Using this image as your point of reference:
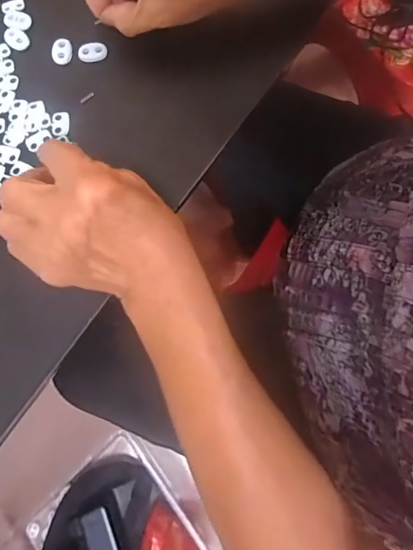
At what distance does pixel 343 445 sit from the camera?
0.40 meters

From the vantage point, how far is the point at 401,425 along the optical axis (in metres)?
0.28

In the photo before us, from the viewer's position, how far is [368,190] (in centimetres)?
36.9

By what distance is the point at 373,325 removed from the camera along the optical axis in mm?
330

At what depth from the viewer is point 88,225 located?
0.23 m

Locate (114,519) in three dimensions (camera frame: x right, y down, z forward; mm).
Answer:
(-178, 401, 1018)

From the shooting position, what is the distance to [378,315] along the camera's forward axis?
327 millimetres

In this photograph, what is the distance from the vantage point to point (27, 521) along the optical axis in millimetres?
1035

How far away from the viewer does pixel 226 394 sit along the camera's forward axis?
275 millimetres

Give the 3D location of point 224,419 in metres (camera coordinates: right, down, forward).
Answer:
(0.009, 0.065, 0.277)

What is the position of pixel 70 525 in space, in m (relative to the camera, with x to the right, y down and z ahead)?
(-0.259, 0.407, 1.006)

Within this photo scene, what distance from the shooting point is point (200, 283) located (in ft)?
0.85
